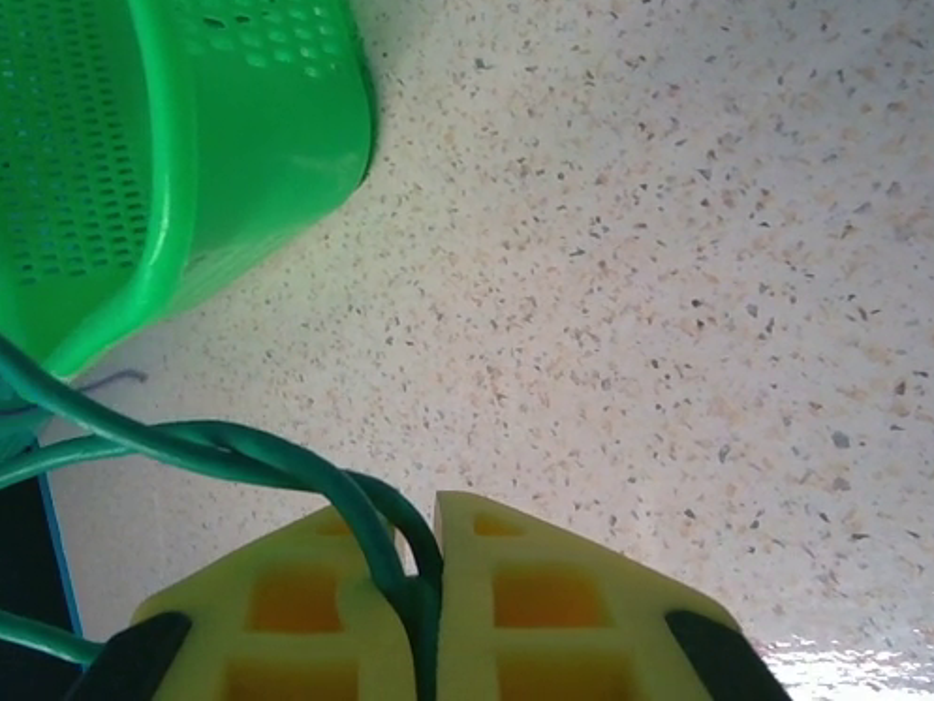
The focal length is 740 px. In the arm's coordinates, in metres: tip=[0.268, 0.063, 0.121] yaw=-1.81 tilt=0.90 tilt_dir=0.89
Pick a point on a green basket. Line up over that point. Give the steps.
Green basket: at (156, 89)
Going straight down, the gripper lands at: (799, 366)
Offset right in the image ≈ -0.117 m
Offset up in the image ≈ 0.066 m
Image right, in the arm's axes = (cos(yaw), sin(yaw)) = (cos(-1.81), sin(-1.81)) = (-0.237, -0.972)
Image up, in the arm's axes = (-sin(yaw), cos(yaw)) = (0.972, -0.237)
Move = offset right × image right + offset up × image up = -0.117 × (-0.237, -0.972) + 0.066 × (0.972, -0.237) = (0.092, 0.098) m
Target = tip + move = (0.268, 0.063) + (0.092, 0.098) = (0.360, 0.161) m
Length of the move = √(0.092² + 0.098²) = 0.134 m
Lined up to begin with (within 0.02 m)? 0.134 ≥ 0.02, so no
